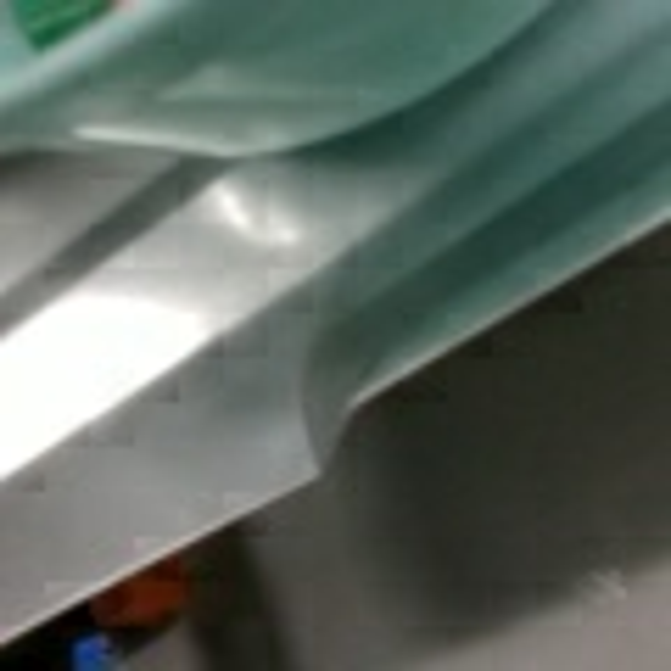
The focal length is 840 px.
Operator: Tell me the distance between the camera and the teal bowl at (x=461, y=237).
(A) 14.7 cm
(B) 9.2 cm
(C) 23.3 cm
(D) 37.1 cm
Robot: B
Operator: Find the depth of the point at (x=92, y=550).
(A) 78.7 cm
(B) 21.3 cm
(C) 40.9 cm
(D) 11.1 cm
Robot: D
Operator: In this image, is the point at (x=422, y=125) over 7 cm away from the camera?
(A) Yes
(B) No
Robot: A
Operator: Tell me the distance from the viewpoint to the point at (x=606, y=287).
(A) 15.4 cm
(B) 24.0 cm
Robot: A
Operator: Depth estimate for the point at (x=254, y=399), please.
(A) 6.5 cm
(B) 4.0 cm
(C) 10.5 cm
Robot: C
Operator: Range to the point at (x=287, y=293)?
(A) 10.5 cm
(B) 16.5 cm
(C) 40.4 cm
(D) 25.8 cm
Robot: A
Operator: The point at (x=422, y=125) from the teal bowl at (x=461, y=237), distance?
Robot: 1.5 cm
